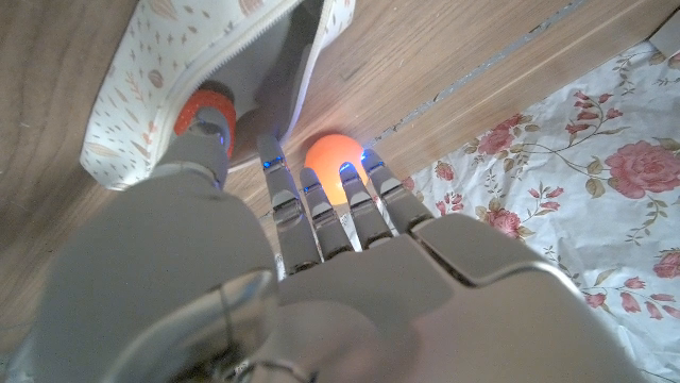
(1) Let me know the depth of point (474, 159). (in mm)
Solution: Roughly 489 mm from the viewpoint.
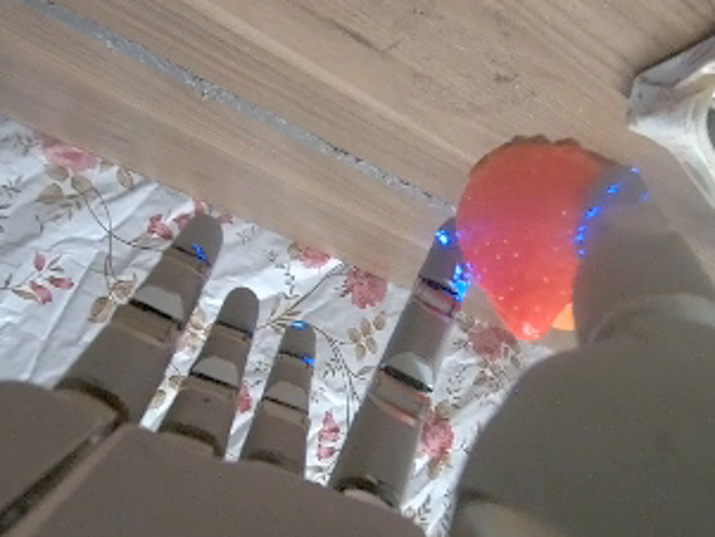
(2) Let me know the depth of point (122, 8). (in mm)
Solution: Roughly 300 mm from the viewpoint.
